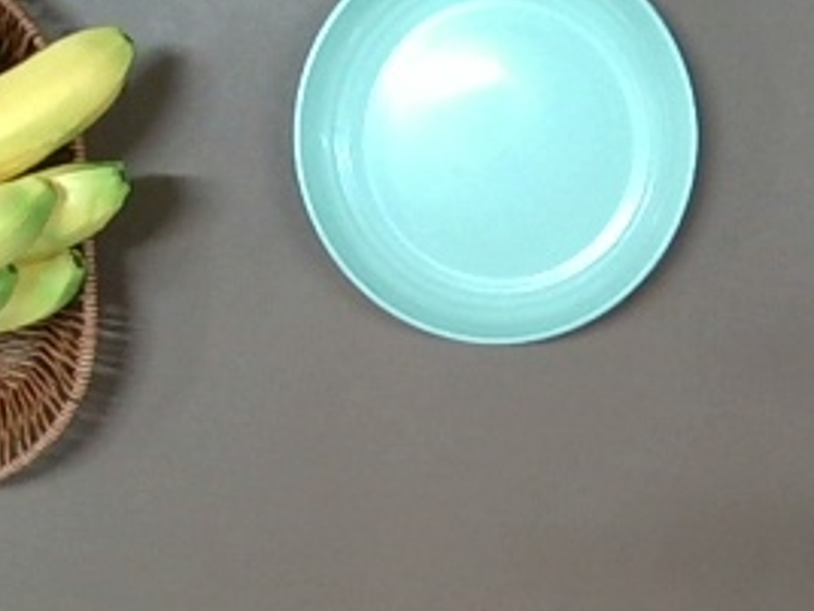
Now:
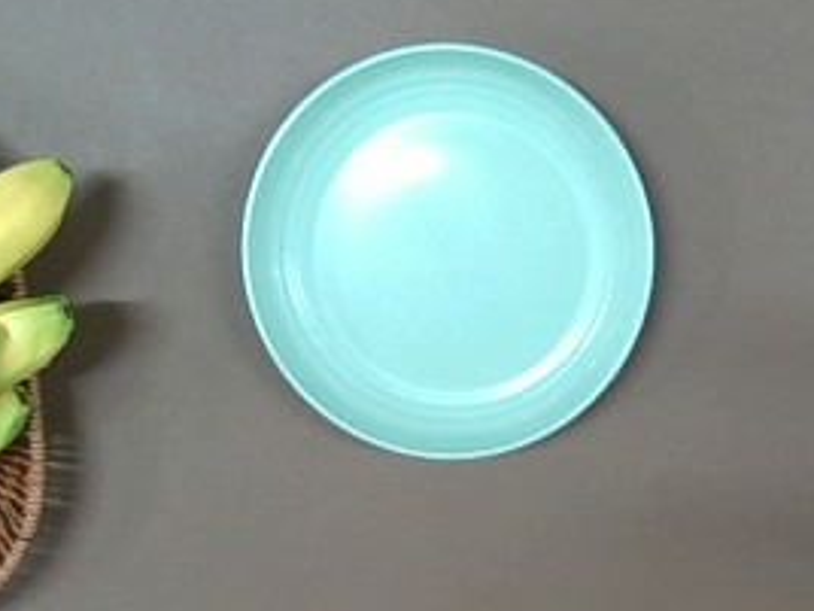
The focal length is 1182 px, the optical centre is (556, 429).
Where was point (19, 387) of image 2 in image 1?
[75, 250]
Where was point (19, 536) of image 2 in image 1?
[70, 397]
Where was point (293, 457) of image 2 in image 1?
[334, 337]
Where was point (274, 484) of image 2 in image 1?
[316, 363]
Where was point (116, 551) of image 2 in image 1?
[162, 421]
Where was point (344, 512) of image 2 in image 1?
[382, 393]
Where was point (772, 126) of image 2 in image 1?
out of view
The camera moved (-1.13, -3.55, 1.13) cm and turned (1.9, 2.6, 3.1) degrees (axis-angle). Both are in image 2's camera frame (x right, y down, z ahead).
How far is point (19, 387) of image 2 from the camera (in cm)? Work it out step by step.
Same point in image 1: (75, 250)
Lens distortion: small
With the camera's turn undone = (75, 250) rotated by (-1.9, -2.6, -3.1) degrees = (5, 315)
Shift in y = 315 - 387 = -72 px
Pixels from centre = 315 - 429 = -114 px
Depth = (focal length * move down - pixels from centre * move ahead) / shift = (1182 * (-3.55) - (-114) * 1.13) / (-72) = (-4196.1 - (-128.82)) / (-72) = -4067.28 / (-72) = 56.5 cm
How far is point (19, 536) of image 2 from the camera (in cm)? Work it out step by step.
Same point in image 1: (70, 397)
Lens distortion: small
With the camera's turn undone = (70, 397) rotated by (-1.9, -2.6, -3.1) degrees = (6, 464)
Shift in y = 464 - 536 = -72 px
Pixels from centre = 464 - 429 = 35 px
Depth = (focal length * move down - pixels from centre * move ahead) / shift = (1182 * (-3.55) - 35 * 1.13) / (-72) = (-4196.1 - 39.55) / (-72) = -4235.65 / (-72) = 58.8 cm
